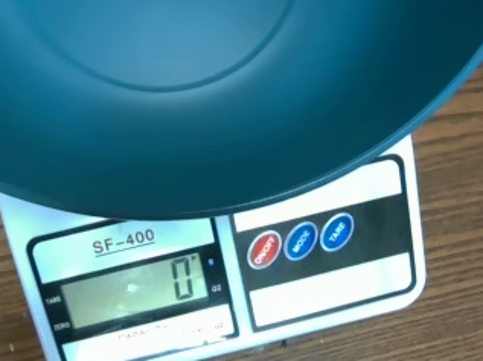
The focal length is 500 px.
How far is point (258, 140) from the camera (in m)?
0.149
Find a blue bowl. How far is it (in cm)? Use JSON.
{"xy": [134, 98], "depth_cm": 17.1}
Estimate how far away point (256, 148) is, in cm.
14.6
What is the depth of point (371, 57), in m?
0.143
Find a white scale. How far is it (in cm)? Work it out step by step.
Position in the image: (159, 294)
Edges: (24, 293), (421, 238)
Apparent size = sqrt((421 - 24)^2 + (293 - 238)^2) = 401 px
Actual size ≈ 15.3 cm
Distance from the camera = focal length * actual size / apparent size = 500 * 15.3 / 401 = 19.1 cm
